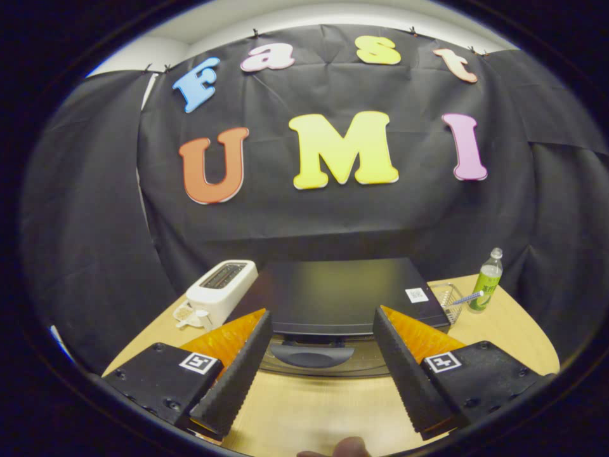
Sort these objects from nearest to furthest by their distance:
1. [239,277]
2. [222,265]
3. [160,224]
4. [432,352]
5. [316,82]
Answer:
[432,352]
[239,277]
[222,265]
[316,82]
[160,224]

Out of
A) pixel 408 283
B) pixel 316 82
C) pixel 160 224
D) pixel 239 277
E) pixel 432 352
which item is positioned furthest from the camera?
pixel 160 224

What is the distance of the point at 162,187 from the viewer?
698 mm

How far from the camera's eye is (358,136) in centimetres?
61.1

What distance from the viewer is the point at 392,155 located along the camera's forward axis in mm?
602

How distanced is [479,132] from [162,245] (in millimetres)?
1400

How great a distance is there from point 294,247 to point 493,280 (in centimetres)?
57.7

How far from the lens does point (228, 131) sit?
0.655 metres

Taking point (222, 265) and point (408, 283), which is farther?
point (222, 265)

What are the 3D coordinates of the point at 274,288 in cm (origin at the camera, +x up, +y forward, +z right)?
(-11.5, 33.4, -5.2)

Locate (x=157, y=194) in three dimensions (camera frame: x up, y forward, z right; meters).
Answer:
(0.168, 0.702, -0.619)

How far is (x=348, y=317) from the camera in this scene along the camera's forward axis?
24.4cm

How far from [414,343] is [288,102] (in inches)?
31.75

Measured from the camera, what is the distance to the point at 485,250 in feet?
1.932

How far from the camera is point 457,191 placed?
564 millimetres

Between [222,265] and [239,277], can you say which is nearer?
[239,277]

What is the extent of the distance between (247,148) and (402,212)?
57.2 centimetres

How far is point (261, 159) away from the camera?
25.71 inches

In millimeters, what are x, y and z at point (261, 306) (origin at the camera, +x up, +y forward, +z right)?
(-132, 288, -68)

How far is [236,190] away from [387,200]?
49.9 centimetres

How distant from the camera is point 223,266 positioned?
51.1 cm

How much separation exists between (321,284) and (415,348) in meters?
0.260
